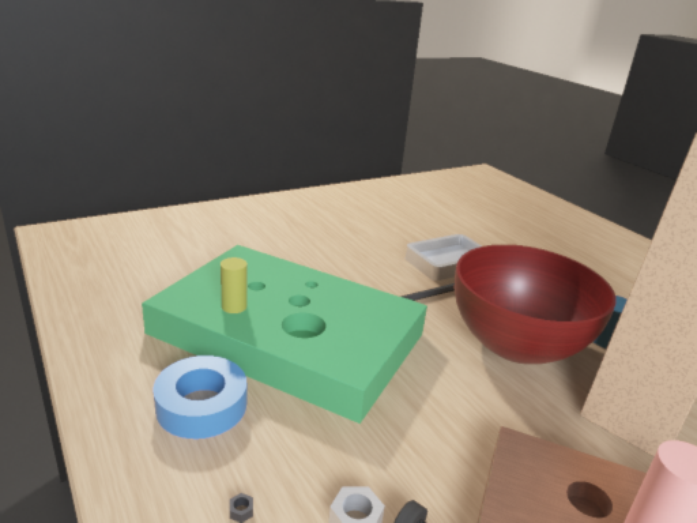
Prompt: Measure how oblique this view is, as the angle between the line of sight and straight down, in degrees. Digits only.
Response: 62

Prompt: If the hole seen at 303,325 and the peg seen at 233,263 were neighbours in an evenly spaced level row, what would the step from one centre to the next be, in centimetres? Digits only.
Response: 5.8

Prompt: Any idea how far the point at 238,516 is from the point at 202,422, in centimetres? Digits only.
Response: 6.8

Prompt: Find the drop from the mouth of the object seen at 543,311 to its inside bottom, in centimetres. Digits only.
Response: 6.1

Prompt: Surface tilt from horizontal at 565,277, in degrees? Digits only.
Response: 80

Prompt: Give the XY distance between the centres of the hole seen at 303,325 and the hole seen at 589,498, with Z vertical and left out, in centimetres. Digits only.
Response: 21.7

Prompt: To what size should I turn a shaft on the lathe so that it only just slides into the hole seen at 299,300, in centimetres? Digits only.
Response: 1.8

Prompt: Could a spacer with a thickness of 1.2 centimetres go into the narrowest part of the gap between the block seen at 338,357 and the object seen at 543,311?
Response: yes

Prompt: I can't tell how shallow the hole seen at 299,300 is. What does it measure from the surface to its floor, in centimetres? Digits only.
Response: 1.0

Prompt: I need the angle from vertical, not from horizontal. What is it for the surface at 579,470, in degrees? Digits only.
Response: 90

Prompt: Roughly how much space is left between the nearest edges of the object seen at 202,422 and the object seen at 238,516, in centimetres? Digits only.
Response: 5.3

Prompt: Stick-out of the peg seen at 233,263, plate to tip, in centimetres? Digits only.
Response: 3.8

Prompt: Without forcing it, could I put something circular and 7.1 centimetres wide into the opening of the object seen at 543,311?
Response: yes

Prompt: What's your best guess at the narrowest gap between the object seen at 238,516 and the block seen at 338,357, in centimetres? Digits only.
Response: 8.9

